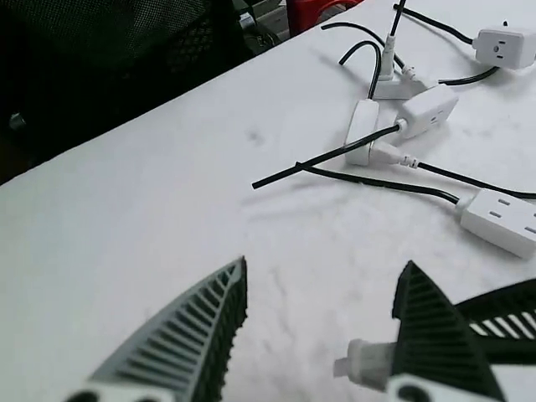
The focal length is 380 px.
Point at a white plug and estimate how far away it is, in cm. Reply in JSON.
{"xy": [429, 108], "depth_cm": 28.1}
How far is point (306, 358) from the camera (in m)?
0.218
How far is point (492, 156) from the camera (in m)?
0.263
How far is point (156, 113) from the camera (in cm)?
35.0
